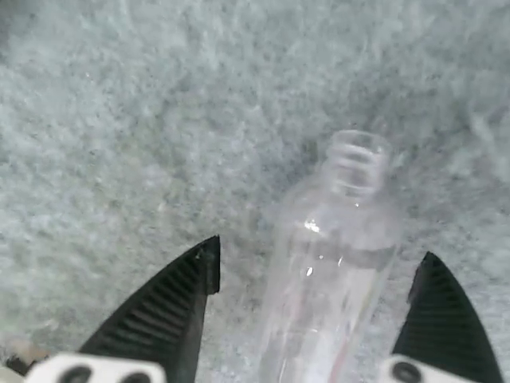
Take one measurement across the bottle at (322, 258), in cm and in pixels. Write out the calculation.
Real size ≈ 4.9 cm
Endpoints: (275, 250), (388, 271)
Size in the image = √((388 - 275)² + (271 - 250)²) = 115 px
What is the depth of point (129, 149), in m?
0.144
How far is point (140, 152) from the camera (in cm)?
14.4
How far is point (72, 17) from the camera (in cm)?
12.2
